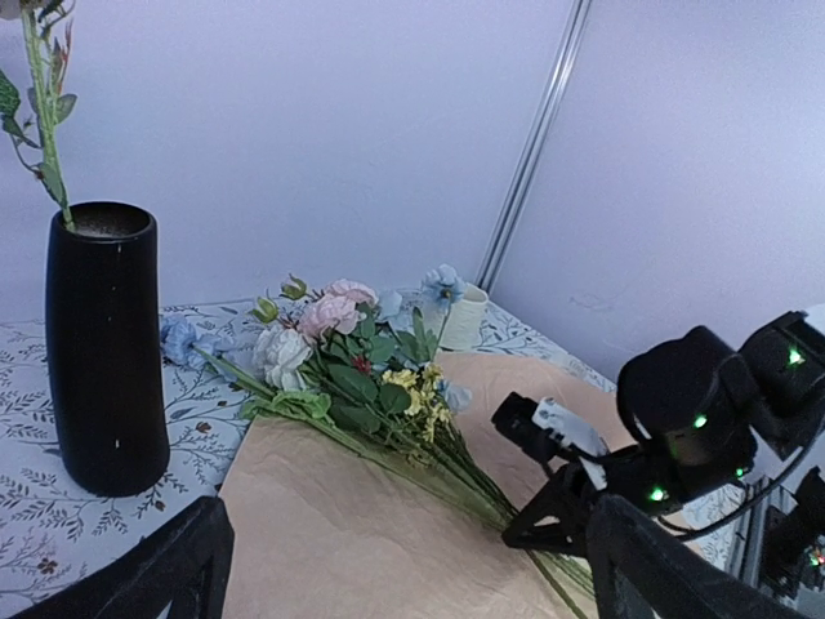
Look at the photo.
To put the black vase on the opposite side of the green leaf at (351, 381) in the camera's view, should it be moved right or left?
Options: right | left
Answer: right
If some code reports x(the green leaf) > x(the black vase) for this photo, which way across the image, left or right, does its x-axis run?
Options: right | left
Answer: right
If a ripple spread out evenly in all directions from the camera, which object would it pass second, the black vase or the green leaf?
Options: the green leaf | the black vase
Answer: the green leaf
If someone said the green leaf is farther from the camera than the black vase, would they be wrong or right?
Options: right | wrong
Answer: right
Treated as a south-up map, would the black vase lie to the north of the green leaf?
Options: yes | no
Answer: no
